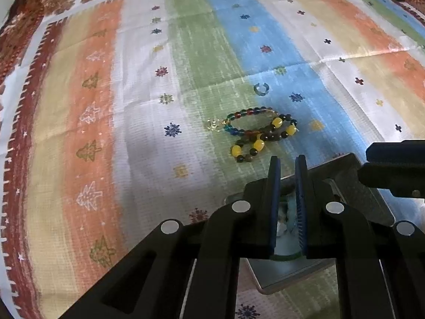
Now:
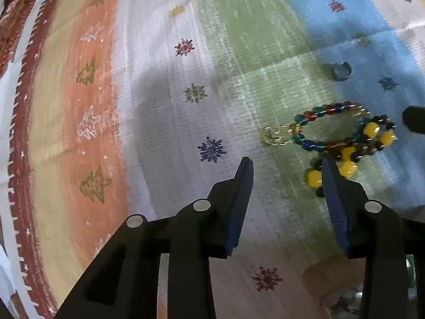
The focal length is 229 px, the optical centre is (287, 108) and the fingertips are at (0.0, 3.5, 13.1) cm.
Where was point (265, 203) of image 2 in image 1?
[202, 164]
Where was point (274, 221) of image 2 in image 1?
[207, 176]
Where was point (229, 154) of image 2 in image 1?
[183, 133]
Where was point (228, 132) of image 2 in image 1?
[184, 121]
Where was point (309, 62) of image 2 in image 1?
[240, 83]
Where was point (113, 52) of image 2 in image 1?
[112, 70]
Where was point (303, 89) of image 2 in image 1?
[234, 100]
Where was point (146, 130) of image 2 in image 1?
[132, 118]
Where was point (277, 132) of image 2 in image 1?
[215, 123]
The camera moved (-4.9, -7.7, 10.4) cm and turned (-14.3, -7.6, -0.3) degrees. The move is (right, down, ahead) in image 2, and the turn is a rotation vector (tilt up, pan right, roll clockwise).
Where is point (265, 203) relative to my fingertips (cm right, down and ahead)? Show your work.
Match in image 1: (202, 164)
Lens distortion: small
Without the rotation = (202, 164) rotated by (14.3, 7.6, 0.3) degrees = (237, 104)
Parallax in y = 104 - 203 = -99 px
Pixels from centre = 104 - 108 = -4 px
Depth = (focal length * move down - pixels from centre * move ahead) / parallax = (229 * (-7.7) - (-4) * 10.4) / (-99) = (-1763.3 - (-41.6)) / (-99) = -1721.7 / (-99) = 17.4 cm
Right of the camera: about -1.8 cm
Down from the camera: about 7.7 cm
Offset = (right, down, depth) - fingertips = (-1.8, 7.7, 17.4) - (0.0, 3.5, 13.1) = (-1.8, 4.2, 4.3) cm
Between the fingers? no
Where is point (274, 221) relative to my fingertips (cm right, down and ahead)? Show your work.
Match in image 1: (207, 176)
Lens distortion: noticeable, but triangulation still works here
Without the rotation = (207, 176) rotated by (14.3, 7.6, 0.3) degrees = (242, 115)
Parallax in y = 115 - 221 = -106 px
Pixels from centre = 115 - 108 = 7 px
Depth = (focal length * move down - pixels from centre * move ahead) / parallax = (229 * (-7.7) - 7 * 10.4) / (-106) = (-1763.3 - 72.8) / (-106) = -1836.1 / (-106) = 17.3 cm
Right of the camera: about -1.1 cm
Down from the camera: about 9.4 cm
Offset = (right, down, depth) - fingertips = (-1.1, 9.4, 17.3) - (0.0, 3.5, 13.1) = (-1.1, 5.9, 4.2) cm
Between the fingers? no
